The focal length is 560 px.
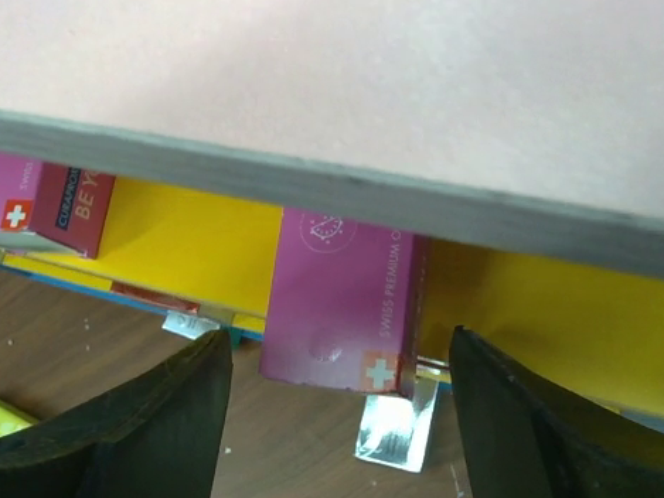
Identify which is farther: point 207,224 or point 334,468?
point 334,468

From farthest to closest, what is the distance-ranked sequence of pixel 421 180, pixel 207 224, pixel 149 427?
pixel 207 224
pixel 149 427
pixel 421 180

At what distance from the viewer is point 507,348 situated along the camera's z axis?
0.516 feet

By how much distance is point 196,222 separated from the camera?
0.192 meters

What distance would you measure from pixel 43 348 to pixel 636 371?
51.1 cm

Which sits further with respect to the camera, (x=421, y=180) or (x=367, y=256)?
(x=367, y=256)

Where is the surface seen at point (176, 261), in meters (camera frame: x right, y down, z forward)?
(-0.053, 0.004, 0.190)

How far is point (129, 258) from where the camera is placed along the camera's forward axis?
0.639 ft

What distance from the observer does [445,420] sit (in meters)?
0.413

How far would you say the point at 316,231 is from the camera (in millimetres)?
146

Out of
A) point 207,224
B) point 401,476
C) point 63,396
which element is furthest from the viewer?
point 63,396

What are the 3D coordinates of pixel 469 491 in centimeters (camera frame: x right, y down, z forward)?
(10.0, 17.7, 39.5)

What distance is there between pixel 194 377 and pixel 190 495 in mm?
24

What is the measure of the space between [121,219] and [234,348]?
10.93 inches

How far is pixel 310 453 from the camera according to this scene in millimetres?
429

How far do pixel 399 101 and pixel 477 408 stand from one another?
0.092 meters

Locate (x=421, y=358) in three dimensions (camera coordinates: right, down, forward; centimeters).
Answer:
(2.7, 3.3, 16.4)

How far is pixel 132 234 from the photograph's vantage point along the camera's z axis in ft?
0.648

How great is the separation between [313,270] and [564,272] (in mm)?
74

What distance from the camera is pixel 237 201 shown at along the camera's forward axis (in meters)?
0.190

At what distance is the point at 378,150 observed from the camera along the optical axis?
4.2 centimetres

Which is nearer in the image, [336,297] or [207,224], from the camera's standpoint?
[336,297]

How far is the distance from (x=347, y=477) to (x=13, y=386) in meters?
0.323
